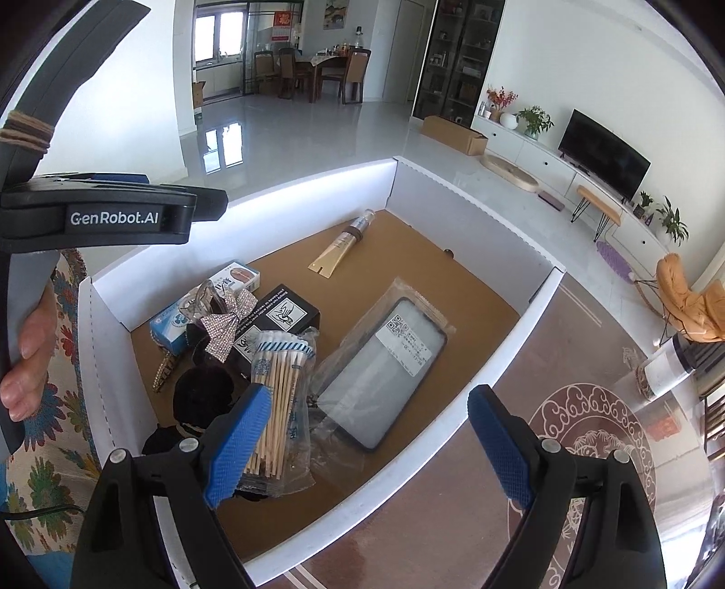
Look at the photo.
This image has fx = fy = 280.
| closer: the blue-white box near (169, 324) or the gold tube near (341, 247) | The blue-white box. |
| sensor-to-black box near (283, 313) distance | 0.267 m. |
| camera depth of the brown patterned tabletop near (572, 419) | 0.264 m. |
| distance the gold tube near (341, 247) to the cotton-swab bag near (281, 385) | 0.220 m. |
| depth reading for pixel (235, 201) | 0.274 m. |
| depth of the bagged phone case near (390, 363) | 0.260 m. |
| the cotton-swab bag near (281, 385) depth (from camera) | 0.200 m. |
